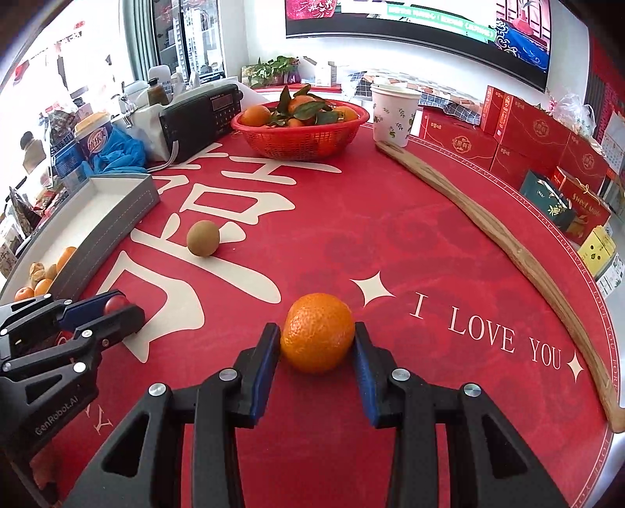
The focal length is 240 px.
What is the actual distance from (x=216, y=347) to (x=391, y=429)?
4.13 inches

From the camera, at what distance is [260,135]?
0.739ft

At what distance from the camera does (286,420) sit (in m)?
0.10

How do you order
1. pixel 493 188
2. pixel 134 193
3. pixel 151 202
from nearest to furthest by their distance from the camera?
1. pixel 134 193
2. pixel 151 202
3. pixel 493 188

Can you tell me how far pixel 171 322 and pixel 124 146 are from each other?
0.36 meters

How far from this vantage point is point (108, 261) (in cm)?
17.2

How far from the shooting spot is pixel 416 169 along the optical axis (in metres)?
0.24

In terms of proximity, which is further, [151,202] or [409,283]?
[151,202]

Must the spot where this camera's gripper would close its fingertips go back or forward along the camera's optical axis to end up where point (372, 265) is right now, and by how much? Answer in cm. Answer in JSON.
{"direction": "forward", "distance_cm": 3.3}

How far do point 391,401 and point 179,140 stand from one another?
0.37 metres

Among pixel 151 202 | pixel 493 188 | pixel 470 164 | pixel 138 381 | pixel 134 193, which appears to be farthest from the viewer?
pixel 470 164

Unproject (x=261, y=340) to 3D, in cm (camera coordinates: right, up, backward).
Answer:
(-2.3, -3.2, -9.8)

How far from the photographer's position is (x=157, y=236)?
190 mm

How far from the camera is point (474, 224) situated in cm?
19.1

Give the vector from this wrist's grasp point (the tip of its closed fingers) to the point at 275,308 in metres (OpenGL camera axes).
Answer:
(-0.025, 0.011, -0.013)

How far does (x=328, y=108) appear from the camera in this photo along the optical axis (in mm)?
254

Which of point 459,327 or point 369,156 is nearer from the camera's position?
point 459,327

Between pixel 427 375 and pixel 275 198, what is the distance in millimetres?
188

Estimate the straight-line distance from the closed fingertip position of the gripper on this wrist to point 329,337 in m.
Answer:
0.04

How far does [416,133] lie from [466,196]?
1.30 m

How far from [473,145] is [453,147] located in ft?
0.39

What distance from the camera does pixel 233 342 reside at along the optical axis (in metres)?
0.13

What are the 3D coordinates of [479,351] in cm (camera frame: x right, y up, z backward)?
(10.2, -5.2, -11.7)

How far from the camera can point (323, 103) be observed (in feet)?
0.72

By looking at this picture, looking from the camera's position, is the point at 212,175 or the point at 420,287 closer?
the point at 420,287

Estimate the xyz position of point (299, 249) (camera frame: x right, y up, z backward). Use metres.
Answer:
(-0.011, 0.012, -0.173)

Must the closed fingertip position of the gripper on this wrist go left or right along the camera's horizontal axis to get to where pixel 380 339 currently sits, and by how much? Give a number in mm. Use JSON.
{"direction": "right", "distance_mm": 36}
